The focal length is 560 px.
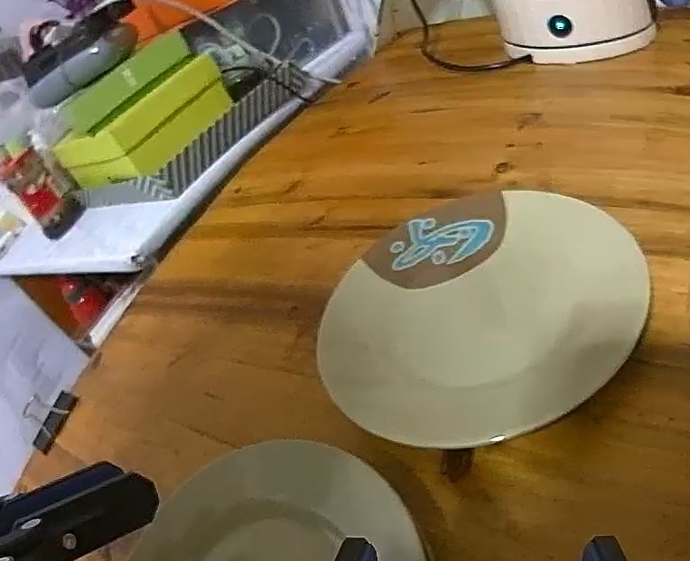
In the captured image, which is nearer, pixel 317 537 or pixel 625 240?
pixel 317 537

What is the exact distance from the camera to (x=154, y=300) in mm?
422

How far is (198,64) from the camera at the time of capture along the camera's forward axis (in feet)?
1.944

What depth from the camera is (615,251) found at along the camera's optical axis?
22.1 cm

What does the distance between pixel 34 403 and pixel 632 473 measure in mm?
439

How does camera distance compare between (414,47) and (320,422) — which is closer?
(320,422)

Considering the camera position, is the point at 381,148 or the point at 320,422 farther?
the point at 381,148

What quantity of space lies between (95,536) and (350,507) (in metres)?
0.094

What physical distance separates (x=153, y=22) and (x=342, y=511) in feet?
2.423

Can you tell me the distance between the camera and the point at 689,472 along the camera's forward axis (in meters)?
0.155

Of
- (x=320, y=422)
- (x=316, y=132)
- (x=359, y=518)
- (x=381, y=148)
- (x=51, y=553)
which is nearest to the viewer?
(x=51, y=553)

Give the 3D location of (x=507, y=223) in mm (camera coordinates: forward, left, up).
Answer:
(270, -79, 30)

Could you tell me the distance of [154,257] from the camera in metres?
0.556

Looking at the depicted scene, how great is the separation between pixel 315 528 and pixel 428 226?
0.532 ft

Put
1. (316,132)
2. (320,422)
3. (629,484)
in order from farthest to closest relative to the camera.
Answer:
1. (316,132)
2. (320,422)
3. (629,484)

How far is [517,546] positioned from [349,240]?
0.222m

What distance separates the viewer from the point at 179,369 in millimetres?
337

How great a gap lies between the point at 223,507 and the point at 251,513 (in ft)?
0.050

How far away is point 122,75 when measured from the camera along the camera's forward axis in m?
0.564

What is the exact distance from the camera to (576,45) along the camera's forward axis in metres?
0.413

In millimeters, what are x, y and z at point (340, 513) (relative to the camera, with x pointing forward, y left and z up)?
(194, 4, -86)

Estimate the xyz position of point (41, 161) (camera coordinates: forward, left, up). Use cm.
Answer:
(69.7, 43.4, 18.8)

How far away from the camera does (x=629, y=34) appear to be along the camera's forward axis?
1.317 feet
